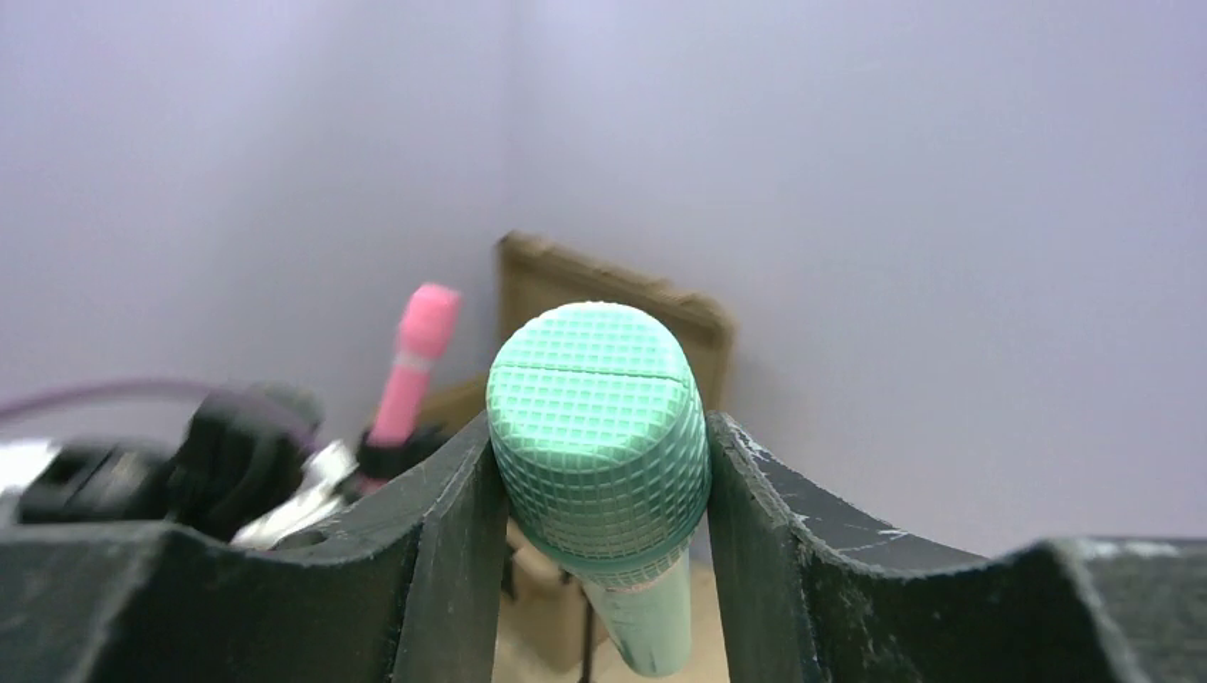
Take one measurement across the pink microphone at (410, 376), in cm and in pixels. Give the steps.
Physical span ≈ 15.2 cm
Opposite edges: (387, 446), (440, 286)
Span in the image = √((440 − 387)² + (446 − 286)²) = 169 px
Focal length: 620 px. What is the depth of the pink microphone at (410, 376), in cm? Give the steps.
Depth = focal length × physical span / span in the image = 620 × 15.2 / 169 = 55.8 cm
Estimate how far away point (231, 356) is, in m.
0.779
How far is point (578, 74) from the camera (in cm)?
81.5
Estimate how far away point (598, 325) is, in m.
0.117
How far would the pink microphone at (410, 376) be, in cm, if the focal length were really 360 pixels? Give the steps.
Depth = focal length × physical span / span in the image = 360 × 15.2 / 169 = 32.4 cm
